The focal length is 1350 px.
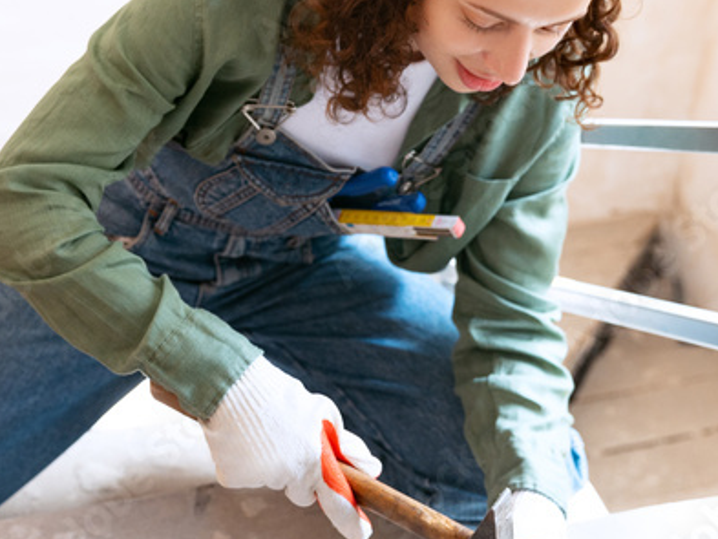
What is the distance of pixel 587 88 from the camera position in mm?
1581

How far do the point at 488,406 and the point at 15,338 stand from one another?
598 mm

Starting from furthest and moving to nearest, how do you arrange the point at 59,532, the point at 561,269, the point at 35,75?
the point at 561,269, the point at 35,75, the point at 59,532

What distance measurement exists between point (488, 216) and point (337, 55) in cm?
33

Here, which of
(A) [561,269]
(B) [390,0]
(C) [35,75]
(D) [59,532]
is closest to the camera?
(B) [390,0]

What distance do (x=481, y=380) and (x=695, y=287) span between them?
2.00 metres

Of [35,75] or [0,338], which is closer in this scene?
[0,338]

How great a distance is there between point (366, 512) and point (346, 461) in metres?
0.17

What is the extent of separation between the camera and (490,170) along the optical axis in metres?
1.63

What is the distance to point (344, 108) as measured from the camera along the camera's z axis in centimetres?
153

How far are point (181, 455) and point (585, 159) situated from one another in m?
1.65

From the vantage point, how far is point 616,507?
3.20 meters

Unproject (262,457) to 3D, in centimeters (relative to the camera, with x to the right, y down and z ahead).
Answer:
(-10, 20, 145)

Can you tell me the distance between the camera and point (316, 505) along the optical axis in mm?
1725

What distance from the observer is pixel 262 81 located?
1513 millimetres

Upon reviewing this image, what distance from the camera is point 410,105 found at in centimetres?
159

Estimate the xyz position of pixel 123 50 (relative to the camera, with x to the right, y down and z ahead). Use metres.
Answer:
(-0.25, -0.24, 1.43)

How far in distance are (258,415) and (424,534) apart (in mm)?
224

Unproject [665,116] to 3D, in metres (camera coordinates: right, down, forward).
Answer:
(0.73, -0.37, 3.30)

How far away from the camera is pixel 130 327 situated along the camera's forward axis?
1429mm

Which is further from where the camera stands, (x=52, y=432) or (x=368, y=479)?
(x=52, y=432)

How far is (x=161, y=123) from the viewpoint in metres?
1.53

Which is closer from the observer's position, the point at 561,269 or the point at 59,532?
the point at 59,532
